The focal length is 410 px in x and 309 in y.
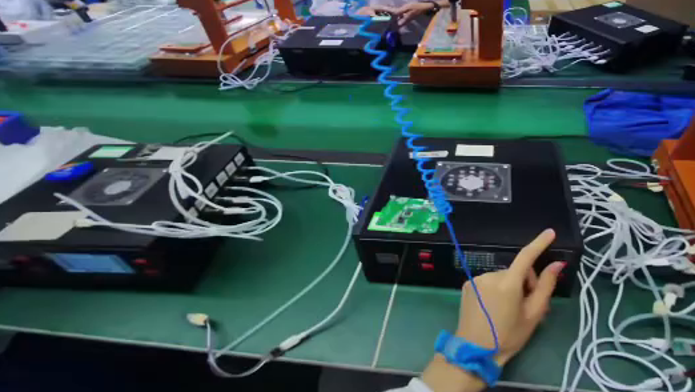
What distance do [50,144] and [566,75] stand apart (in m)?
1.009

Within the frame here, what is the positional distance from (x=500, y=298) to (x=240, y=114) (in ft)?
3.544

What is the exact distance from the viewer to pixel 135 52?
3.790 ft

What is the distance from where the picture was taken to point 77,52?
1.228 meters

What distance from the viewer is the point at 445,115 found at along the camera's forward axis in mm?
1034

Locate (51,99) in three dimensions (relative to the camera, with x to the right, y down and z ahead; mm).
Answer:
(-854, -397, 1405)

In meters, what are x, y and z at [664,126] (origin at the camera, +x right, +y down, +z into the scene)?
(0.582, -0.156, 0.640)

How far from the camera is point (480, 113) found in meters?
0.969

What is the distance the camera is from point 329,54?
932mm

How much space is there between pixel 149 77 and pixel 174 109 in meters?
0.135

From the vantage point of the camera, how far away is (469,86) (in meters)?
0.865

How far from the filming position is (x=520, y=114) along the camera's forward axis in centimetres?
91.9

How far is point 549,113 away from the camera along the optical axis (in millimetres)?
884

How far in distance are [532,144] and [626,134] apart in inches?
11.13

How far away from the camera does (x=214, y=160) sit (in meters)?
0.648

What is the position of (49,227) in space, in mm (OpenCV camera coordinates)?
(-328, 34, 589)
